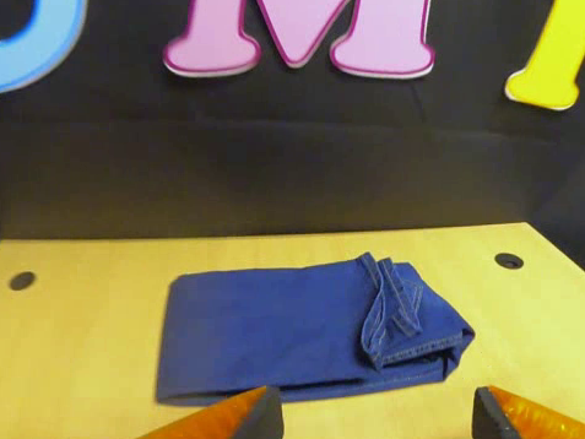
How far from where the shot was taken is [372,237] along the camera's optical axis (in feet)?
2.43

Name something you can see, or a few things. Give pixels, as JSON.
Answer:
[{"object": "folded jeans", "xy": [304, 329]}]

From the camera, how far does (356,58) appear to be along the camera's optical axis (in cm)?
48.6

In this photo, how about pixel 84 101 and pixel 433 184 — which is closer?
pixel 84 101

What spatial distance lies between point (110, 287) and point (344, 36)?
0.58m

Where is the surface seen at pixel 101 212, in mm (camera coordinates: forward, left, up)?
(629, 335, 13)

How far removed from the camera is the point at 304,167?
0.61 m

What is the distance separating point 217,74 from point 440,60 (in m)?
0.31

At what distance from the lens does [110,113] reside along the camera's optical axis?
50.1 cm

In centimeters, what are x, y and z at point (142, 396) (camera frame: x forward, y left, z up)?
(45.8, 21.7, -26.1)

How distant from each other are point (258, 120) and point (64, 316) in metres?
0.49

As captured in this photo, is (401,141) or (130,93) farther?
(401,141)

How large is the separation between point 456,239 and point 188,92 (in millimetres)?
583

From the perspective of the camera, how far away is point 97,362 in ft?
1.66

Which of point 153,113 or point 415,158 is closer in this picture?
point 153,113

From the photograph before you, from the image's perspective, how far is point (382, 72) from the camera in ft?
1.64

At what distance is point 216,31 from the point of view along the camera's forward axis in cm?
44.3

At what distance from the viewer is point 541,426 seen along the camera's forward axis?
105 millimetres
